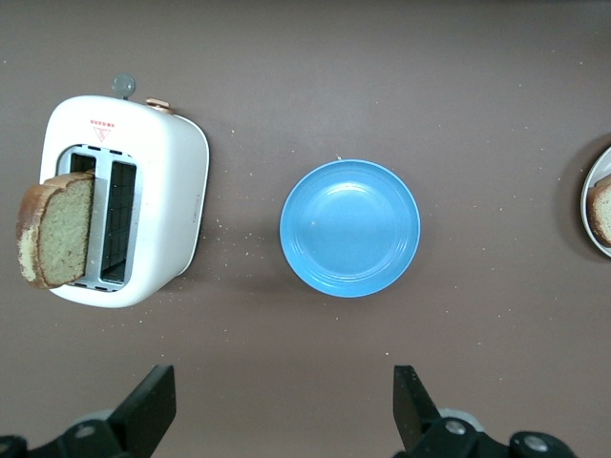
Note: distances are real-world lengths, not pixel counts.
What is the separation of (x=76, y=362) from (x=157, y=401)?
0.561 m

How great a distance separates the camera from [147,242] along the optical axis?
385 millimetres

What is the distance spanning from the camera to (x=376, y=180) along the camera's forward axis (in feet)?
1.703

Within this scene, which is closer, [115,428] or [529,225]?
[115,428]

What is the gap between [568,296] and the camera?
56.9cm

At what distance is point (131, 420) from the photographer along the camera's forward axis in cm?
11.5

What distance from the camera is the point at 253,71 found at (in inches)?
19.95

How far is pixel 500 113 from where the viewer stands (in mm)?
521

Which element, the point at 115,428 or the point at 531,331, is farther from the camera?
the point at 531,331

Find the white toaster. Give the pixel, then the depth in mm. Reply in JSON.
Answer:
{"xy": [163, 200], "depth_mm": 385}

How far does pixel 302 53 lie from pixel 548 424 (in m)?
0.700

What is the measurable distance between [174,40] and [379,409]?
63.3cm

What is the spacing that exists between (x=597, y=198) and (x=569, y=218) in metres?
0.044

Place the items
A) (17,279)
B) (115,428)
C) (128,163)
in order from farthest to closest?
1. (17,279)
2. (128,163)
3. (115,428)

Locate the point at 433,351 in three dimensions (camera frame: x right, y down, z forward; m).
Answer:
(0.198, 0.188, 0.582)

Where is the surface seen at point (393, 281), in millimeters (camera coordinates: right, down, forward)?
(122, 69, 533)

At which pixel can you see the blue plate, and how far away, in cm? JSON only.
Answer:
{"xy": [349, 229], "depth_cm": 54.0}

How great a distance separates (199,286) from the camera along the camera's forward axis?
0.559m

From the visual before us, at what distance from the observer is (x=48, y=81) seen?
0.505 metres
